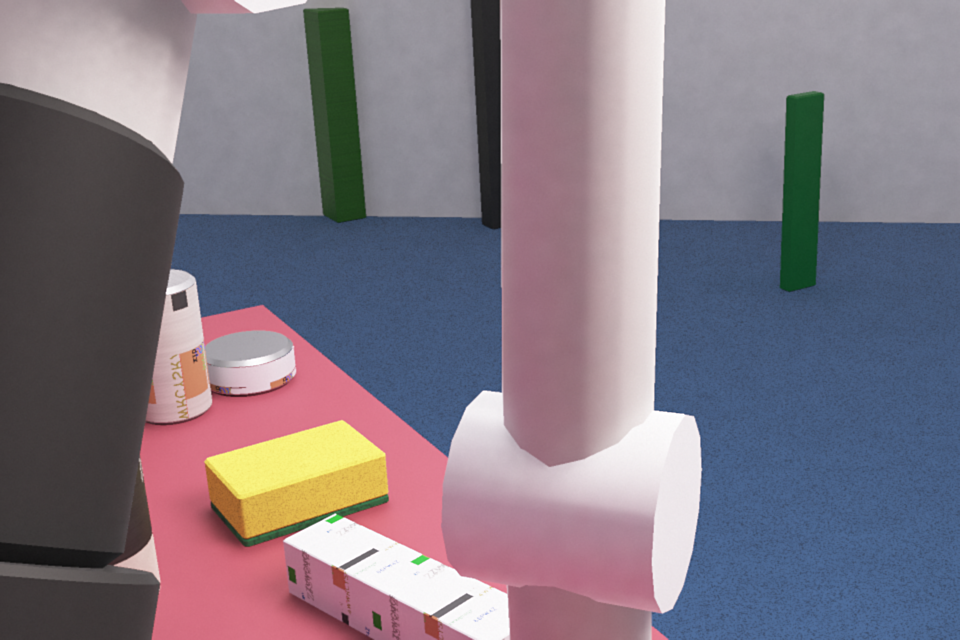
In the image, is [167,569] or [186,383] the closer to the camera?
[167,569]

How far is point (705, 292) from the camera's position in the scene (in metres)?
3.140

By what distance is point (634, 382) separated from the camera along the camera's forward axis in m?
0.490

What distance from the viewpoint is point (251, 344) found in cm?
113.7

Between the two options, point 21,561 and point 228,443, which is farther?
point 228,443

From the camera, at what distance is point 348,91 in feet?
12.568

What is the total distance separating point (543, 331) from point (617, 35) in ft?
0.378

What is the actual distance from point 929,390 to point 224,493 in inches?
77.42

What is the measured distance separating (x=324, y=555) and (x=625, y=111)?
16.18 inches

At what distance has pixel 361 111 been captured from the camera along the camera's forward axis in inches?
153.13

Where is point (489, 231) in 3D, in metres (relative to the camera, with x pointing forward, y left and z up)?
(3.767, -0.029, 0.270)

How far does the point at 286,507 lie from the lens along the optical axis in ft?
2.842

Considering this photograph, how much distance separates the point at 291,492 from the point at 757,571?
3.982 ft

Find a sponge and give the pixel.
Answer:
(296,482)

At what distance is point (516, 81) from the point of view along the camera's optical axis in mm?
465

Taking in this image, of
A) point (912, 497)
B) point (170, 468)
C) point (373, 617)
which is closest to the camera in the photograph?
point (373, 617)

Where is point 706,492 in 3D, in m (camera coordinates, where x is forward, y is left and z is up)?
(2.153, -0.395, -0.301)

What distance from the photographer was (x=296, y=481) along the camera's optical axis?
0.865m
